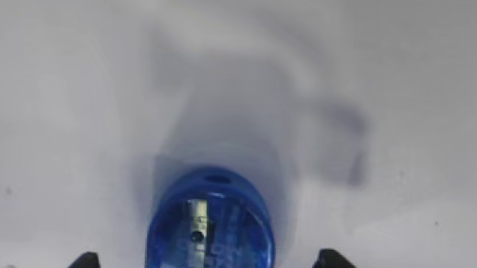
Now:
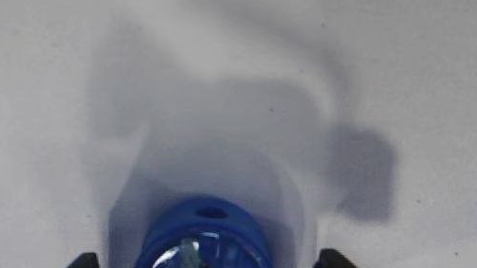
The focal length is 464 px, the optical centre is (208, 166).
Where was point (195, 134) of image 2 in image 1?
[205, 110]
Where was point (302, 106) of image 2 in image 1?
[299, 86]
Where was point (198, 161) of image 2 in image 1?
[208, 135]
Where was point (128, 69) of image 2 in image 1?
[147, 53]
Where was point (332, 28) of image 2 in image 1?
[326, 18]
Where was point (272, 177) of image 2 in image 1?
[273, 150]
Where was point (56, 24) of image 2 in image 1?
[86, 13]
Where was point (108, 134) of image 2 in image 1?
[129, 110]
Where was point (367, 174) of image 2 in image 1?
[357, 148]
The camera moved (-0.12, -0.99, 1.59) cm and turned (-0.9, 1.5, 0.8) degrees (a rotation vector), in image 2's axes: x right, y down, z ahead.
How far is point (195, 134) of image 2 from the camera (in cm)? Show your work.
Match in image 1: (205, 110)
Lens distortion: small
Corrected for the turn = (205, 110) rotated by (0.9, -1.5, -0.8) degrees = (192, 103)
Shift in y = 103 - 134 = -31 px
Pixels from centre = 103 - 166 = -63 px
Depth = (focal length × move down - pixels from centre × move ahead) / shift = (464 × (-0.99) - (-63) × 1.59) / (-31) = (-459.36 - (-100.17)) / (-31) = -359.19 / (-31) = 11.6 cm
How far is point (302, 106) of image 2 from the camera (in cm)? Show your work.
Match in image 1: (299, 86)
Lens distortion: small
Corrected for the turn = (299, 86) rotated by (0.9, -1.5, -0.8) degrees = (286, 78)
Shift in y = 78 - 106 = -28 px
Pixels from centre = 78 - 166 = -88 px
Depth = (focal length × move down - pixels from centre × move ahead) / shift = (464 × (-0.99) - (-88) × 1.59) / (-28) = (-459.36 - (-139.92)) / (-28) = -319.44 / (-28) = 11.4 cm
